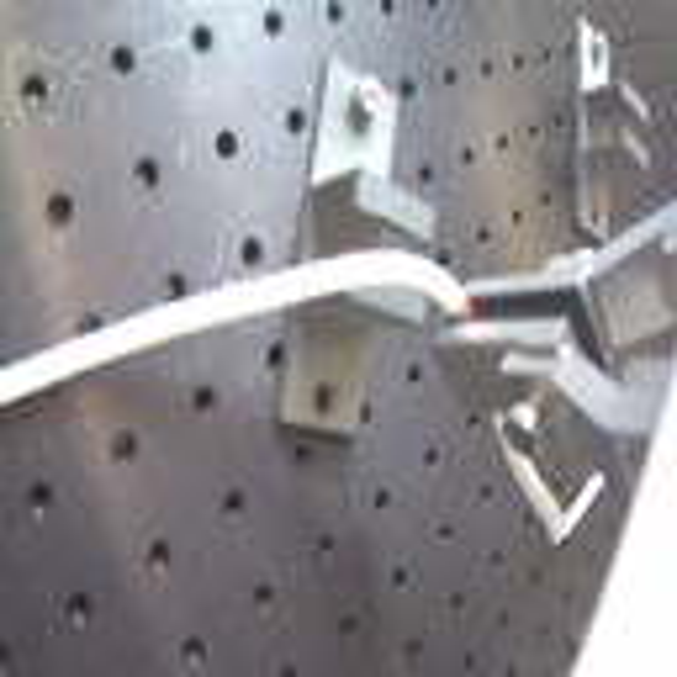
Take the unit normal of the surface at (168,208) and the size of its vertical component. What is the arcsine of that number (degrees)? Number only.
90
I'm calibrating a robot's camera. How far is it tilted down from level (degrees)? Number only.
55
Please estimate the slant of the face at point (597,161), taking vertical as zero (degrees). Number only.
2
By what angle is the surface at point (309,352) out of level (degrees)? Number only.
1
